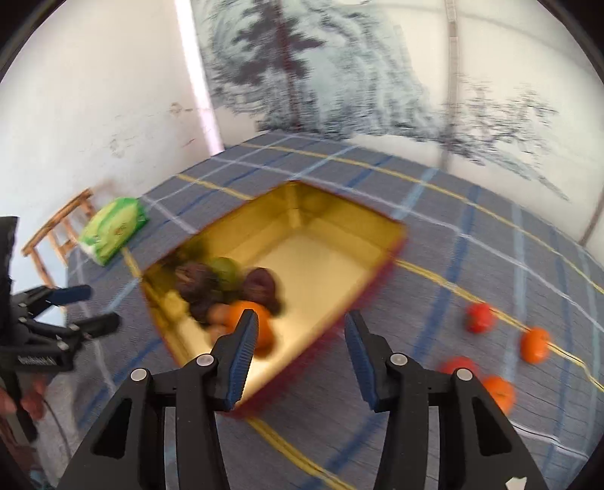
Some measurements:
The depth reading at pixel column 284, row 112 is 27.7 inches.
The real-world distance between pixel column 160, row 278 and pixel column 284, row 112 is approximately 28.3 inches.
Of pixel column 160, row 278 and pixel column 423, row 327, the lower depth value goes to pixel column 423, row 327.
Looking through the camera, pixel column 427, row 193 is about 13.9 inches away.
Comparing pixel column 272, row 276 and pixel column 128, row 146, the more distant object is pixel column 128, row 146.
